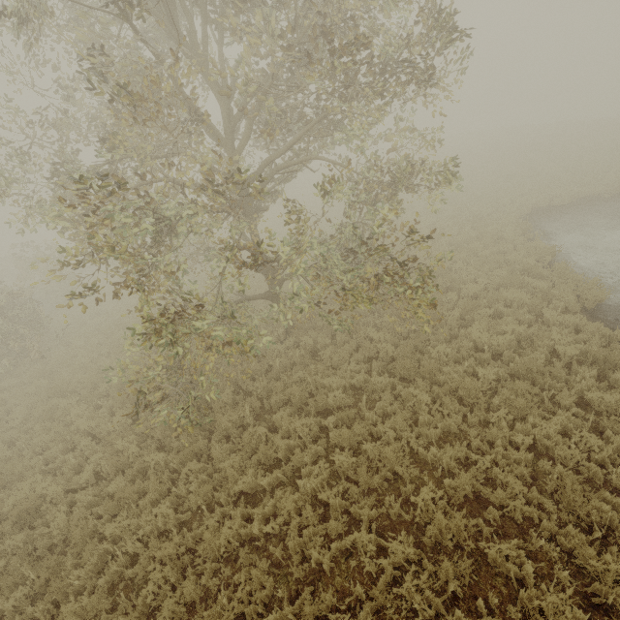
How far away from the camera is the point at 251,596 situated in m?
5.34

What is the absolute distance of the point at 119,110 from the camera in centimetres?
808

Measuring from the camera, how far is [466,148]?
33906 millimetres

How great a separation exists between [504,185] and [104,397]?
2469 cm

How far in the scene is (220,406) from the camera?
9.33m

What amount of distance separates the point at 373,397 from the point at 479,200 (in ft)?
55.4

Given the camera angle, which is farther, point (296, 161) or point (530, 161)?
point (530, 161)

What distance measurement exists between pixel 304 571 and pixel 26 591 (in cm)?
548

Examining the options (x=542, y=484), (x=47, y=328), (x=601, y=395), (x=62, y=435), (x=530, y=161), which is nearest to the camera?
(x=542, y=484)

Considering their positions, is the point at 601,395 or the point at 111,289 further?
the point at 111,289

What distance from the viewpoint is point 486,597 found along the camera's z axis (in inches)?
183

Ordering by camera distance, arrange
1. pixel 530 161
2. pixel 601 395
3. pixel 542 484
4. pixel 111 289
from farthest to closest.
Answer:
1. pixel 530 161
2. pixel 111 289
3. pixel 601 395
4. pixel 542 484

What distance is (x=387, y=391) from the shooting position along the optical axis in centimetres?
836

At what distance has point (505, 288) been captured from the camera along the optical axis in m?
10.6

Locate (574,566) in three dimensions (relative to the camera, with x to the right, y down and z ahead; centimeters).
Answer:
(402, 389, 470)

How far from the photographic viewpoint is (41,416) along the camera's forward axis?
10.9 m

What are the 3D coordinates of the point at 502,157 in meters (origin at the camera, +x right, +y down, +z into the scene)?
(16.24, -12.89, 26.19)

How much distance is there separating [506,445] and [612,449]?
5.63 feet

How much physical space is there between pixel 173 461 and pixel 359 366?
218 inches

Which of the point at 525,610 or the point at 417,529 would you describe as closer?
the point at 525,610

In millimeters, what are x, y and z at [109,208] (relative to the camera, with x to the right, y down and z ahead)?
(-2566, -1299, 3977)

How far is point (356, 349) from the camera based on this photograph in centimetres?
1017
